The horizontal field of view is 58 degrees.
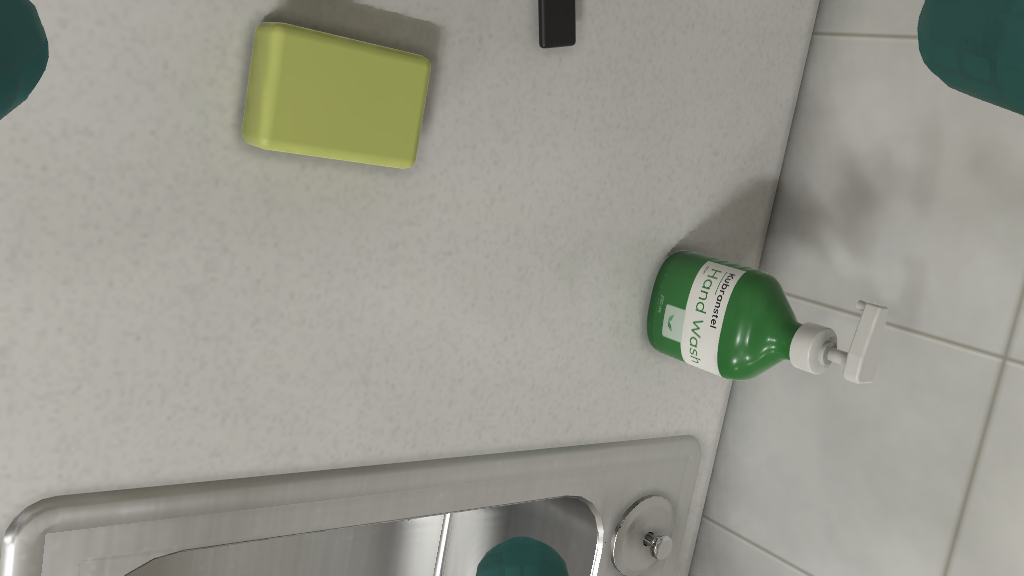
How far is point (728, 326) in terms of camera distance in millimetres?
616

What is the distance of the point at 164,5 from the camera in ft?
1.385

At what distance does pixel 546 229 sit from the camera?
0.597 metres

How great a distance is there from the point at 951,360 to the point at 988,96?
0.545 meters

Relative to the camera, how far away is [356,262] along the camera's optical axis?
0.516 m

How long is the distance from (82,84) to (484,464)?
0.333 m

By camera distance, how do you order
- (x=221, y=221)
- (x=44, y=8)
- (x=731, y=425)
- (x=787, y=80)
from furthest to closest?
(x=731, y=425), (x=787, y=80), (x=221, y=221), (x=44, y=8)

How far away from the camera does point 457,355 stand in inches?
22.70

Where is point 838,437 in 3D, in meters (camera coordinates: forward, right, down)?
(0.685, 0.242, 0.111)

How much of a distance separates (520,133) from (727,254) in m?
0.232

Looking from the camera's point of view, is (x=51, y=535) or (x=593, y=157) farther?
(x=593, y=157)

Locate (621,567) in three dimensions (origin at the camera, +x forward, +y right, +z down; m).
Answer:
(0.717, 0.085, 0.216)

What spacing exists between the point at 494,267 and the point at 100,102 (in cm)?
24.8

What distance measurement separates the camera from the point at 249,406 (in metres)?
0.497

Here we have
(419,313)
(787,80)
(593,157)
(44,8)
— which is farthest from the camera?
(787,80)

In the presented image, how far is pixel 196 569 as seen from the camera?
69.2 cm

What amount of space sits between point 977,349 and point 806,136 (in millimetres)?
206

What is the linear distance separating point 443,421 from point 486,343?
0.056 meters

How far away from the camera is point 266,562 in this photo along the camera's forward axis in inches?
28.67

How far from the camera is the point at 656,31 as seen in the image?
614 millimetres

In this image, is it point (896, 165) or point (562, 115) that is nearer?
point (562, 115)

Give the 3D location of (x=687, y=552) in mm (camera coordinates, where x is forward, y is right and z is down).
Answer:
(780, 148, 223)

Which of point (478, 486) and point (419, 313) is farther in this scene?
point (478, 486)
